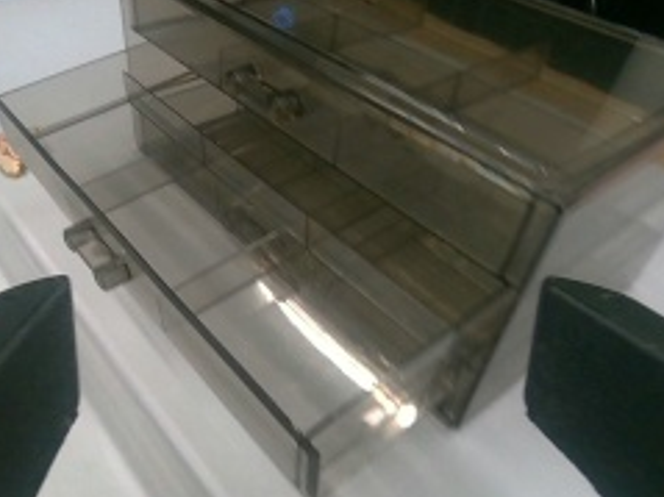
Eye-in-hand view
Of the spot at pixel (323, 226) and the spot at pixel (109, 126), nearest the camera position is the spot at pixel (323, 226).
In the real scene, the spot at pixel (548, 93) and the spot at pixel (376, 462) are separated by 169 mm, point to point.
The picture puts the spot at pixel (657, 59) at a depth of 247 mm.
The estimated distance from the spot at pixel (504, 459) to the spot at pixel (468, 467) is 14 mm.
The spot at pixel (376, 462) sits 215 mm from the camera.
